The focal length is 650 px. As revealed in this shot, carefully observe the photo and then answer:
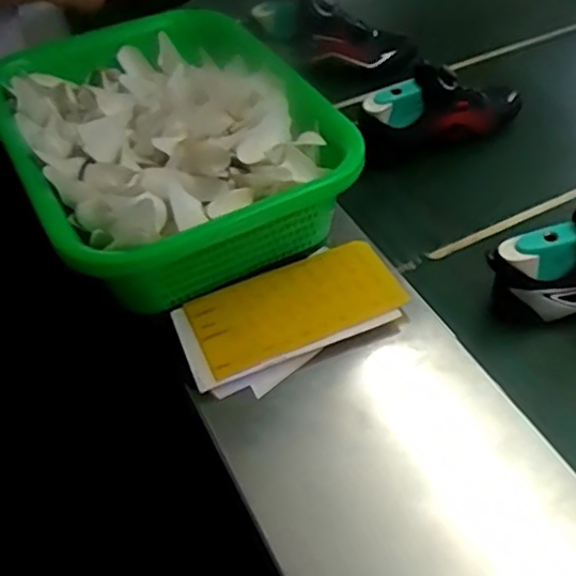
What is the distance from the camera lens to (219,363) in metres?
0.574

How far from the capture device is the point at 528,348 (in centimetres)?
63.1

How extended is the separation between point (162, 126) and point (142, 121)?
2.9cm

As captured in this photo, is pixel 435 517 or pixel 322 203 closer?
pixel 435 517

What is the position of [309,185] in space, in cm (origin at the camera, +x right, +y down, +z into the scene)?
(1.9, -9.0, 57.6)

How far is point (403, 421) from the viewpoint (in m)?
0.540

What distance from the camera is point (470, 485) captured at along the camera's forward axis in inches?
19.70

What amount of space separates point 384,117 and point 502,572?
0.520m

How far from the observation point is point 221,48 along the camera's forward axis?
2.764 feet

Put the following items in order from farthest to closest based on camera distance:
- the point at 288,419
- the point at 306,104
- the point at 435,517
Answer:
the point at 306,104 > the point at 288,419 > the point at 435,517

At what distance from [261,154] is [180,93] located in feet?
0.594

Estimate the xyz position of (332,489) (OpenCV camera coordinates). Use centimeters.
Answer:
(3.5, 15.7, 51.0)

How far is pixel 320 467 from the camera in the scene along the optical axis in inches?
20.61

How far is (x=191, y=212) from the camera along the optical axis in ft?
1.939

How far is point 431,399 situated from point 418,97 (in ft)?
1.304

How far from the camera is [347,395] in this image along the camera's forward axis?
557 mm

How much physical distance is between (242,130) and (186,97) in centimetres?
11.7

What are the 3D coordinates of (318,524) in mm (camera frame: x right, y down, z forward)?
(24, 179, 496)

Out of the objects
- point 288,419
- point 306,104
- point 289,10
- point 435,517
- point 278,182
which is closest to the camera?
point 435,517

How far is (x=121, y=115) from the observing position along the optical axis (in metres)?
0.671

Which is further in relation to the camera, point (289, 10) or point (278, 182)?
point (289, 10)

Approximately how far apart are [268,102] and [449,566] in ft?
1.550

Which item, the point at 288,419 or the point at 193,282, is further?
the point at 193,282
